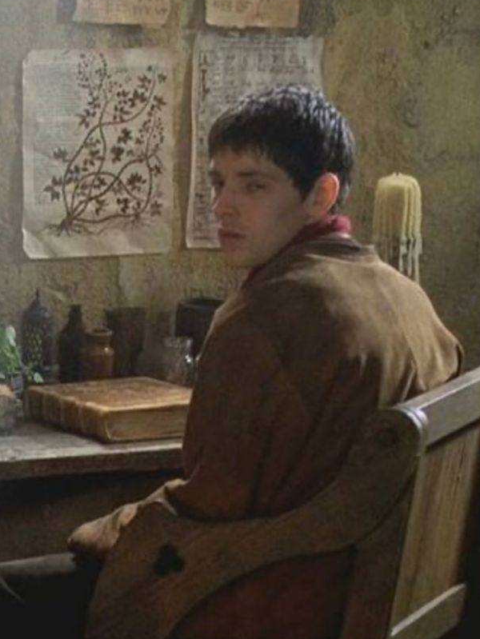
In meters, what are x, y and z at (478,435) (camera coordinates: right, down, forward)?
(0.38, 0.19, 2.87)

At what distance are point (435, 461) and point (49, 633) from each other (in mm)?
730

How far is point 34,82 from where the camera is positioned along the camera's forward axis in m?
3.61

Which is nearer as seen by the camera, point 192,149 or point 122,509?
point 122,509

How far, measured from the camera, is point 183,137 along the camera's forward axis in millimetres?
3808

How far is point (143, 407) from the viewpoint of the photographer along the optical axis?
336 cm

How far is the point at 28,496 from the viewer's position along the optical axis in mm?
3494

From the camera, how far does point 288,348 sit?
2.68m

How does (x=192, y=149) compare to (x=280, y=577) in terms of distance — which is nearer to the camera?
(x=280, y=577)

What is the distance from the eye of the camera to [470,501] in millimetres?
2930

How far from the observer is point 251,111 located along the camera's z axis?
2879 mm

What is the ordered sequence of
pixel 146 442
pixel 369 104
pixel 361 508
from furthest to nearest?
1. pixel 369 104
2. pixel 146 442
3. pixel 361 508

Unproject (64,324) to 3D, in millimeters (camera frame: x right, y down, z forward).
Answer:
(-369, 10, 3736)

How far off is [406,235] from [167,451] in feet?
2.65

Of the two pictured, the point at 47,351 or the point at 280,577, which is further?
the point at 47,351

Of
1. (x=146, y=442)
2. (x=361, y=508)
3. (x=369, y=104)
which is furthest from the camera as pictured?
(x=369, y=104)

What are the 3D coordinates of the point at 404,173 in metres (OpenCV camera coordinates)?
(0.38, -0.33, 4.07)

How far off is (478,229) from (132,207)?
90 cm

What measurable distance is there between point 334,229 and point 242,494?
0.48m

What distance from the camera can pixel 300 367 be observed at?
2.67m

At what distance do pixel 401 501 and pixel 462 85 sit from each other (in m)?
1.78

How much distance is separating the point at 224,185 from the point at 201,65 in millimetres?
936

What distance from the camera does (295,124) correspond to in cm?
288
